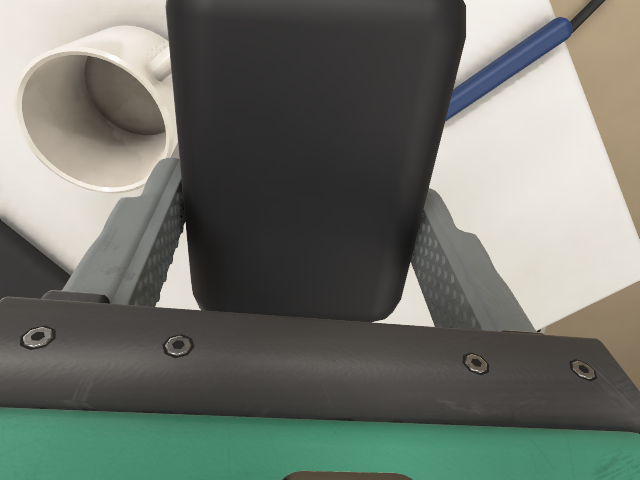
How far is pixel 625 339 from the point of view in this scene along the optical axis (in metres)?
1.660

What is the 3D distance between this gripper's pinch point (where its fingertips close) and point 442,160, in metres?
0.240

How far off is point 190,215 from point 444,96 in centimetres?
8.2

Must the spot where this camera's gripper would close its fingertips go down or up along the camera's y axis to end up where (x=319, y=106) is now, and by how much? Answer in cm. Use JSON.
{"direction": "up", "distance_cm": 1.9}

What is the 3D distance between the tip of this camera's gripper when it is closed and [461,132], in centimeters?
24.1

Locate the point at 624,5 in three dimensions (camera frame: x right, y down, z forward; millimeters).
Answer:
(701, -540, 1017)

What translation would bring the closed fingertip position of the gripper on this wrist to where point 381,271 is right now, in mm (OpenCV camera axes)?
(28, 26, -16)

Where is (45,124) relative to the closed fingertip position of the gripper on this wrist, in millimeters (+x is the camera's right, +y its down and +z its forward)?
(-157, -53, 100)

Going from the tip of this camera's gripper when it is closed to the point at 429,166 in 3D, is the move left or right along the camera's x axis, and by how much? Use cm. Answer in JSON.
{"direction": "right", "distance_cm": 4.0}

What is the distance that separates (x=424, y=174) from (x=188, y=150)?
0.227 feet

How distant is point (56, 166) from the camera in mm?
260

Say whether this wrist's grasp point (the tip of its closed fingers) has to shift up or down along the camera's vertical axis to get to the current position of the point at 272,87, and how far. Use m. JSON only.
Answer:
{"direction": "up", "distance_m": 0.023}

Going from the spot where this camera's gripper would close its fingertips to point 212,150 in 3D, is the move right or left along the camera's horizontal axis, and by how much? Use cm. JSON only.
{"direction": "left", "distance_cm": 2.3}

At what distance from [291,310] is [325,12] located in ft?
0.308

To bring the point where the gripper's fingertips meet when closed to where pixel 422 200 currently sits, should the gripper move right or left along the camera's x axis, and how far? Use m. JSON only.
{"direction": "right", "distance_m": 0.040}

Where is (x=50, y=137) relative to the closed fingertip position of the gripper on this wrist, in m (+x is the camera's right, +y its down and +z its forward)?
(-0.155, -0.046, 0.102)

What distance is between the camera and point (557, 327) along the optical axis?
160.0 centimetres

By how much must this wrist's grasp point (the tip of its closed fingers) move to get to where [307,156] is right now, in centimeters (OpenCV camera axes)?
(0.4, -0.7, -4.1)

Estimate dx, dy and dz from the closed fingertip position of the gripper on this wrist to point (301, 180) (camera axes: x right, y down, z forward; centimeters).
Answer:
(0.2, -0.1, -3.7)

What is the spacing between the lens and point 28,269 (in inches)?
14.94
